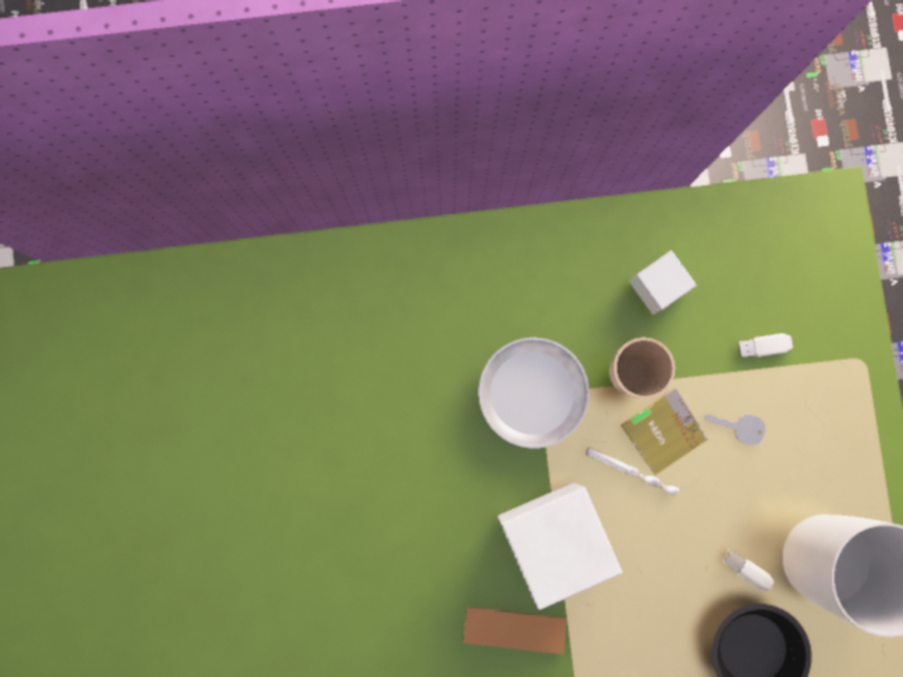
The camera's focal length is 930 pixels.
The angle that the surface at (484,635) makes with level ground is 0 deg.
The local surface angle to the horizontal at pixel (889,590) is 88 deg.
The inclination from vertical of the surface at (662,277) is 90 deg.
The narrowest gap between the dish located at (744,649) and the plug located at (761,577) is 0.014 m.
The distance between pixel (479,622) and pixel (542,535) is 0.105 m.
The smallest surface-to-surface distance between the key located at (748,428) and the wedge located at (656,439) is 0.007 m.
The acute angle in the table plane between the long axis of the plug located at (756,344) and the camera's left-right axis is 8 deg.
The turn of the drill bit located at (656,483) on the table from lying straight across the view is 25 deg.
